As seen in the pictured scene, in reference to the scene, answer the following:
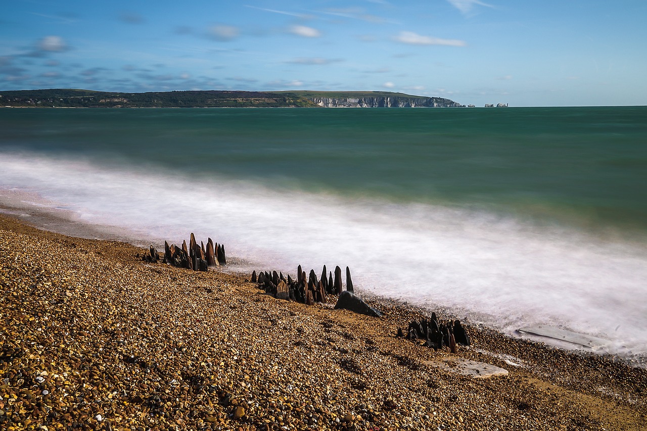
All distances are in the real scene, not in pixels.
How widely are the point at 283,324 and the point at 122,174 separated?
2091 cm

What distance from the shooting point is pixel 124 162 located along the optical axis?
29219 millimetres

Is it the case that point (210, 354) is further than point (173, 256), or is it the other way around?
point (173, 256)

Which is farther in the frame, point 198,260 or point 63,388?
point 198,260

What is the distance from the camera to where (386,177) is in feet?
82.1

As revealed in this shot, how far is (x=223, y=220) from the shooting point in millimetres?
15000

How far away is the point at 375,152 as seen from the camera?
3641 centimetres

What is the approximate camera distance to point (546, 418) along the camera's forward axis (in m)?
5.20

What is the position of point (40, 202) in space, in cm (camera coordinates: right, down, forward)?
(-936, -42, 1658)

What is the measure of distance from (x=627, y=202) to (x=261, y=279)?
16.4 metres

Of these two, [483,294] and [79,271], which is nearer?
[79,271]

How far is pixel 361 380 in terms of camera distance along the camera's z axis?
17.2 feet

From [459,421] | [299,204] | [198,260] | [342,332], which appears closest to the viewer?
[459,421]

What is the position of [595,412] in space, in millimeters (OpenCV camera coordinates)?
(2996, 2164, 5512)

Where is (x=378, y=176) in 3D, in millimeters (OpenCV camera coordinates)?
(2815, -2005, 25469)

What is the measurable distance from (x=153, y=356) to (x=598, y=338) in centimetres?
651

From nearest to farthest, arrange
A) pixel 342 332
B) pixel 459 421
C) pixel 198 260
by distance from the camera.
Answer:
pixel 459 421 → pixel 342 332 → pixel 198 260

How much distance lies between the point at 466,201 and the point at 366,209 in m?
4.37

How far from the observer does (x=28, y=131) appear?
2095 inches

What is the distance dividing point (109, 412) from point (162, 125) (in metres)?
70.7

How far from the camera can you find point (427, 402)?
5.00 m

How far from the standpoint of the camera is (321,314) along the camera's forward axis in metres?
7.54

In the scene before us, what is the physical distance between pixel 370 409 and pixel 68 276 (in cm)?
445
